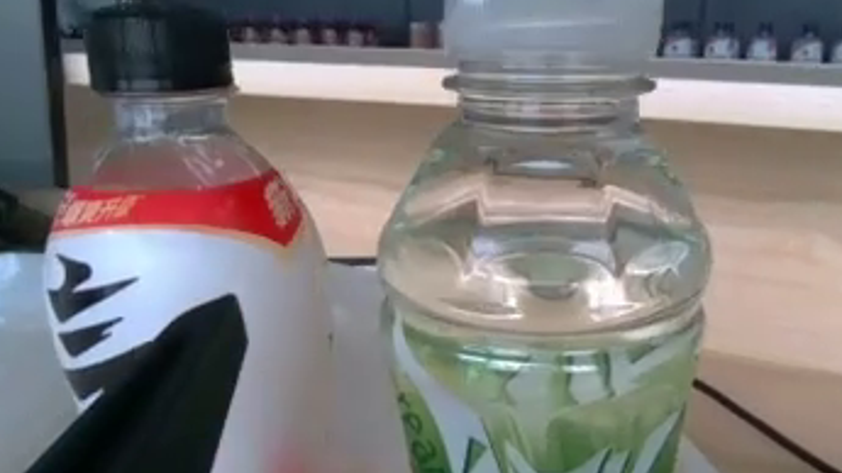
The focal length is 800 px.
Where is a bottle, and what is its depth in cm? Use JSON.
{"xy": [543, 245], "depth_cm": 13.4}
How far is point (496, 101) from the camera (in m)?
0.136
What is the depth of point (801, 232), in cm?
47.3
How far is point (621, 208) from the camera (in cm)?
13.6
